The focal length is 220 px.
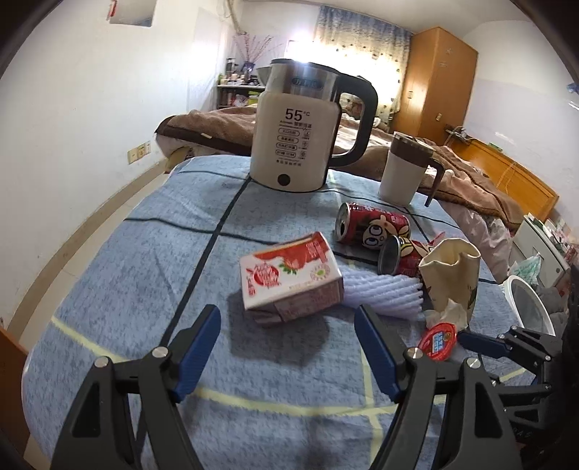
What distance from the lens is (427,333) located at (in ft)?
0.521

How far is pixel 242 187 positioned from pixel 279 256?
0.705ft

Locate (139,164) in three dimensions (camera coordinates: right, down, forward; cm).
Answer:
(-100.9, -58.0, 120.9)

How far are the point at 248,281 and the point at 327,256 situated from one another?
0.201 feet

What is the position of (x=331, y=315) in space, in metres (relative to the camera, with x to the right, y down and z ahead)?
(0.039, 0.059, 0.187)

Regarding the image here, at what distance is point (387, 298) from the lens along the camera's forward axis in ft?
0.594

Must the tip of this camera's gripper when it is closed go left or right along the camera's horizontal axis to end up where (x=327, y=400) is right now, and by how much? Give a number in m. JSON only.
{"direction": "right", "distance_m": 0.029}

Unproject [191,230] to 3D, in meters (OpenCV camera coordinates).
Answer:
(-0.111, -0.021, 0.242)

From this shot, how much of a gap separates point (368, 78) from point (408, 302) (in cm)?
303.2

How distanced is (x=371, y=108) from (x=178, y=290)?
0.394m

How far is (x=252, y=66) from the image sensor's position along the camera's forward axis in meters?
2.083

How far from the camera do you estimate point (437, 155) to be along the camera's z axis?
4.721ft

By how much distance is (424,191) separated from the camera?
27.49 inches

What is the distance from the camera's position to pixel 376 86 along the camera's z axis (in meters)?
2.099

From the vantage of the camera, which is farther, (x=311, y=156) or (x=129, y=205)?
(x=129, y=205)

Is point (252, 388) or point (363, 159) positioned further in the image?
point (363, 159)

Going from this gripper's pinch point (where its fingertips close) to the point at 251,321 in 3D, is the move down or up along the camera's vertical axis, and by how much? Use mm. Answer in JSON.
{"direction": "down", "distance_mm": 24}

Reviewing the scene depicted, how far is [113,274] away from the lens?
6.68 inches

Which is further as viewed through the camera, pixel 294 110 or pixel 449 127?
pixel 449 127

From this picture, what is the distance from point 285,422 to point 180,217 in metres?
0.248

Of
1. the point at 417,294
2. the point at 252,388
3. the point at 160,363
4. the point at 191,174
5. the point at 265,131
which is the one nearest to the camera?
the point at 160,363

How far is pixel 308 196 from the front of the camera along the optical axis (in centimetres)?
35.5

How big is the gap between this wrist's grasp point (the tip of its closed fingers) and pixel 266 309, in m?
0.026

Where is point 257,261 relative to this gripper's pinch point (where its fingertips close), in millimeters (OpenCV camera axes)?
(-23, -25, 44)

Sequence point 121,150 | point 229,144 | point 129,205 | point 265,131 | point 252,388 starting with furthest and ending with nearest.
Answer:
point 129,205, point 121,150, point 229,144, point 265,131, point 252,388

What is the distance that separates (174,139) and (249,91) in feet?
6.523

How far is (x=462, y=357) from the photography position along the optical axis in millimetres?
133
